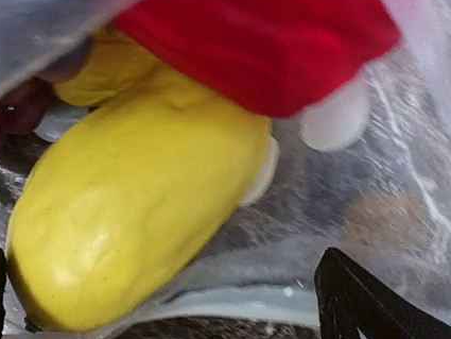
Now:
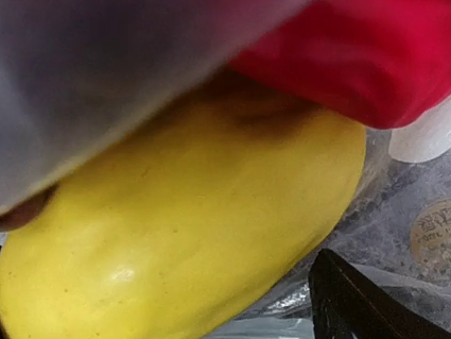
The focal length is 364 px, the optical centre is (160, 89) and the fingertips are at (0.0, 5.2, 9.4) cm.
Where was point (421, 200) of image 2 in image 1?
[335, 189]
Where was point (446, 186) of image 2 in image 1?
[360, 179]
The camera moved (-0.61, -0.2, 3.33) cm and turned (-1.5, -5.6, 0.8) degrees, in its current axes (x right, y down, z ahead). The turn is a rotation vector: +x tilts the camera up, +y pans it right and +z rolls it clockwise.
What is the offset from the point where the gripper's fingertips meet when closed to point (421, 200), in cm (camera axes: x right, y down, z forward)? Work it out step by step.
Same point in image 1: (335, 189)
Lens distortion: too large to triangulate
Depth ≈ 11.9 cm
Right of the camera ≈ 10.8 cm
Down from the camera ≈ 4.6 cm
Offset = (right, down, depth) - fingertips = (10.8, 4.6, 11.9) - (0.0, 5.2, 9.4) = (10.8, -0.6, 2.5) cm
Is that point where the fingertips would close? no
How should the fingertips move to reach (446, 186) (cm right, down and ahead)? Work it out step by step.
Same point in image 1: (360, 179)
Lens distortion: too large to triangulate
Depth ≈ 12.0 cm
Right of the camera ≈ 12.4 cm
Down from the camera ≈ 4.2 cm
Offset = (right, down, depth) - fingertips = (12.4, 4.2, 12.0) - (0.0, 5.2, 9.4) = (12.4, -1.0, 2.6) cm
Is that point where the fingertips would close? no
